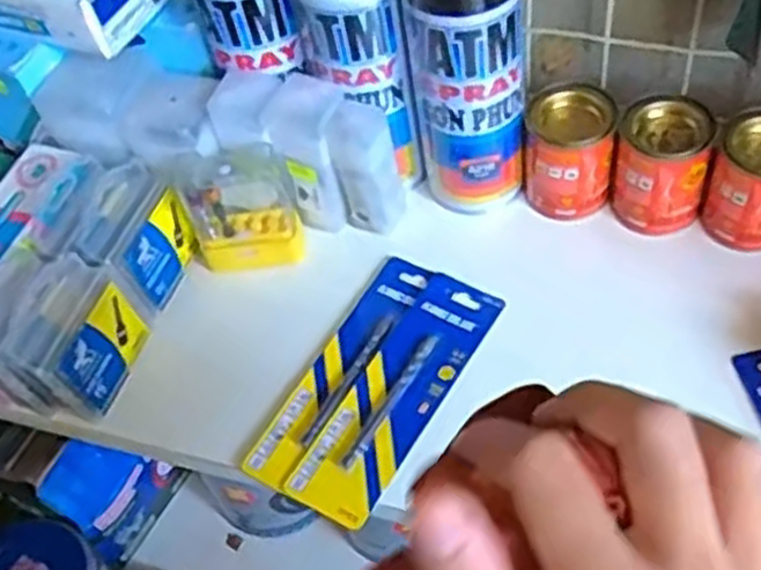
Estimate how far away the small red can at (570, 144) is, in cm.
54.6
